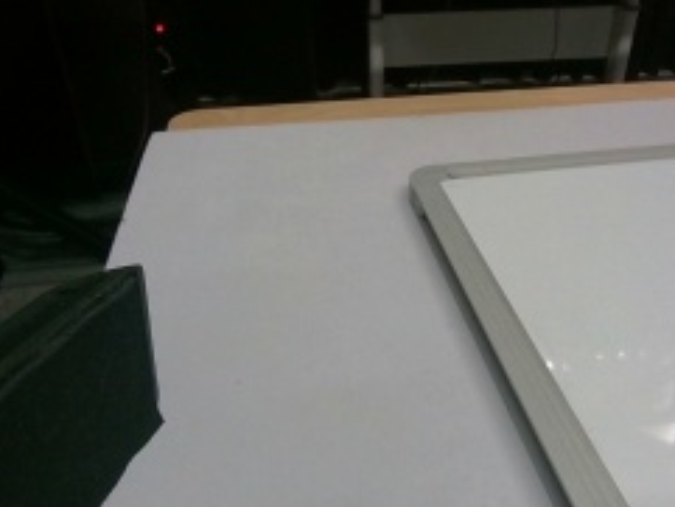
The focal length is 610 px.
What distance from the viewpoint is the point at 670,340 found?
0.234 meters

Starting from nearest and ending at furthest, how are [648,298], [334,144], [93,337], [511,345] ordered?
[93,337], [511,345], [648,298], [334,144]

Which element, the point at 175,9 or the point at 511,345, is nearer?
the point at 511,345

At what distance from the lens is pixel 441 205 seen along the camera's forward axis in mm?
326

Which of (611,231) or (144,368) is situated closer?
(144,368)

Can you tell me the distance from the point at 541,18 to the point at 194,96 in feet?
3.471

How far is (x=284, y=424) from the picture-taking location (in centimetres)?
22.3

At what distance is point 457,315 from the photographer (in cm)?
26.7

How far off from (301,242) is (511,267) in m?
0.111

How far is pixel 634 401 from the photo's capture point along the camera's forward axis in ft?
0.688

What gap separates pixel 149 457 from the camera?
0.707 ft

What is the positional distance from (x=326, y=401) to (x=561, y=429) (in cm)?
8.6

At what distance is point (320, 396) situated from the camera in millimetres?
233

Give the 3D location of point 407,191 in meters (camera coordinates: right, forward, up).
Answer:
(0.043, 0.365, 0.037)

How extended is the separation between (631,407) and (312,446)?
4.54 inches

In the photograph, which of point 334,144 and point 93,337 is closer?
point 93,337

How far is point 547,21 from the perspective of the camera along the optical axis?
1.736 meters

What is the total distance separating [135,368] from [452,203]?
10.53 inches

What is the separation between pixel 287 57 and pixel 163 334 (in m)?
1.704

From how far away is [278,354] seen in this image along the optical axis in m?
0.255

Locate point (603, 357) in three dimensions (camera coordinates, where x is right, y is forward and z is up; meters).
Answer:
(0.105, 0.229, -0.041)

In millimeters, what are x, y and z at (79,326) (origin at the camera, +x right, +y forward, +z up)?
(-30, 73, -8)

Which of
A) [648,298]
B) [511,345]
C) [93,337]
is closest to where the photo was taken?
[93,337]
